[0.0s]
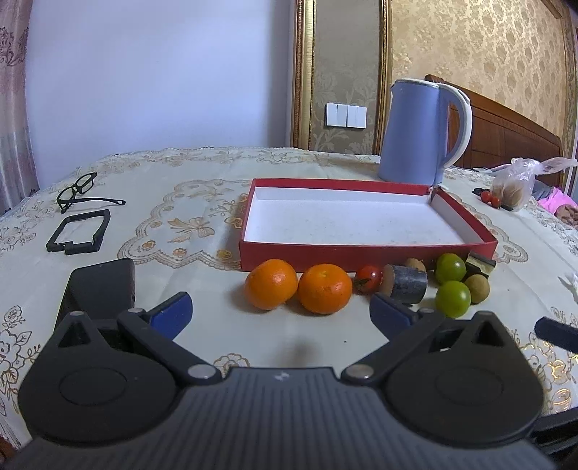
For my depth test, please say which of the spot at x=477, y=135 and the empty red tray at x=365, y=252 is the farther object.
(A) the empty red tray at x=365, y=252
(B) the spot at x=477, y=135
B
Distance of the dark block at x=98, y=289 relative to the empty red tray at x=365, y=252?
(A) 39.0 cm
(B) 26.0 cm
B
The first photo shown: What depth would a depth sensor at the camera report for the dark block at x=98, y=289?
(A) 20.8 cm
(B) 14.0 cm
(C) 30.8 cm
A
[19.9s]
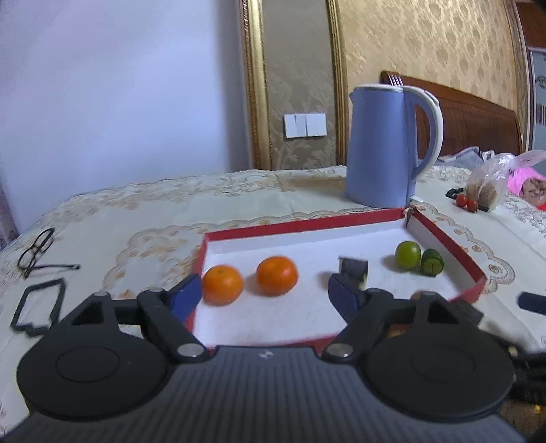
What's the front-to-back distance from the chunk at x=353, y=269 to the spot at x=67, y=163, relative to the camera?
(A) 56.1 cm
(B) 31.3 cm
A
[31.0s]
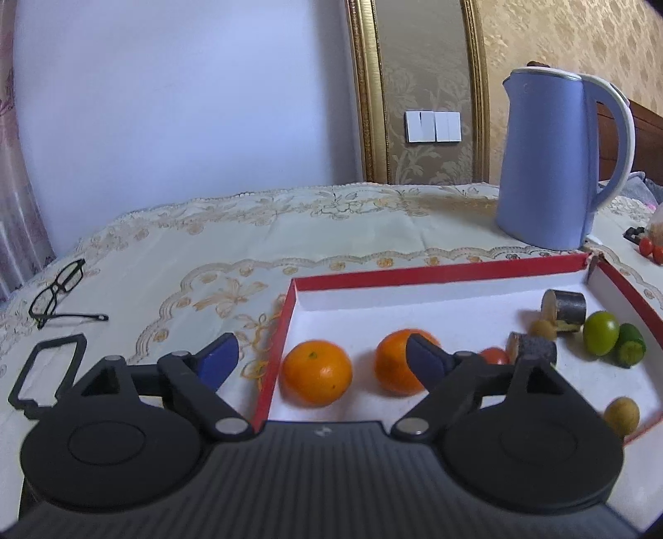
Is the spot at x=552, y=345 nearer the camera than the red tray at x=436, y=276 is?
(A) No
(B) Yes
B
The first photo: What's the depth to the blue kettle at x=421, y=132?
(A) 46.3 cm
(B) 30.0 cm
A
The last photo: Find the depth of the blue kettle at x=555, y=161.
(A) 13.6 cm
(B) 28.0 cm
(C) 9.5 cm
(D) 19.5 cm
B
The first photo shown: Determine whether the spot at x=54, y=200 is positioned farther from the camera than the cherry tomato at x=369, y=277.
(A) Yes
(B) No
A
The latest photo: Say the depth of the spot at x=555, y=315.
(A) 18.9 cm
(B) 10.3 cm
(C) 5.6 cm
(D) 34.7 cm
A
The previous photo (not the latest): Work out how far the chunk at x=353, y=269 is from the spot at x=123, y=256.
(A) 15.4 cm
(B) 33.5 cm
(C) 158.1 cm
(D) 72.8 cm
B
